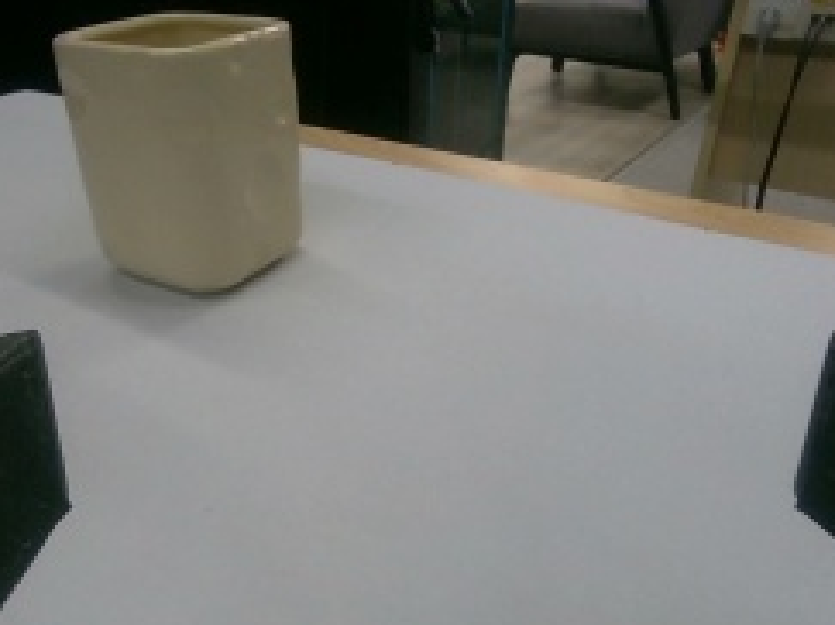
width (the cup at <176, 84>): 95 millimetres
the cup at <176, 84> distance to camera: 289 millimetres
